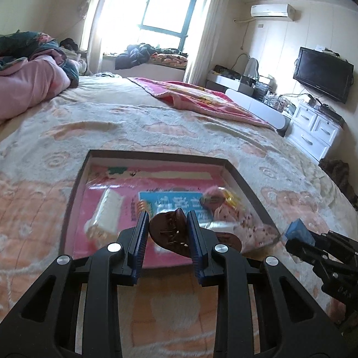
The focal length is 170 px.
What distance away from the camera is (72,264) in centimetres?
6.1

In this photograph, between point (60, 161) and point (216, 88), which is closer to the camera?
point (60, 161)

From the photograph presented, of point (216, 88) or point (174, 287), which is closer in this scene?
point (174, 287)

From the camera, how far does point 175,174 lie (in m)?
0.35

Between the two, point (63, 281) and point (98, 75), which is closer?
point (63, 281)

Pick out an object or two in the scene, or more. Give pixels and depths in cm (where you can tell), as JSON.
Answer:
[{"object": "clear packet", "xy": [108, 211]}, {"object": "blue card", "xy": [168, 199], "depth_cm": 28.5}, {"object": "bed", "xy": [29, 220], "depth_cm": 17.5}, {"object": "brown hair clip", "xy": [169, 230], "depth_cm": 13.1}, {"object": "dark tray", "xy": [247, 187], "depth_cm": 32.0}]

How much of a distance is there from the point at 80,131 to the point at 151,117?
269 mm

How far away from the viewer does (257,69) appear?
2071mm

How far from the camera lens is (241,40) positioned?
7.171 feet

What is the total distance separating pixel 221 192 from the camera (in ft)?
0.94

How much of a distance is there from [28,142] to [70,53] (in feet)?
6.76

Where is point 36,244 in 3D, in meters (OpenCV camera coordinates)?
(-0.187, 0.089, 0.153)

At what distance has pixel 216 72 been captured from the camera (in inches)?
101.43

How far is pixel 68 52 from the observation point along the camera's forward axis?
4.423ft

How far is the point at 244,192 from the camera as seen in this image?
0.32 metres

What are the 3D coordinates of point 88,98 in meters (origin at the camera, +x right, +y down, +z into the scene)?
(-0.431, -0.392, 0.667)

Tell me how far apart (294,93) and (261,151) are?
1818mm

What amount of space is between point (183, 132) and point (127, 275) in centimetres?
52.4
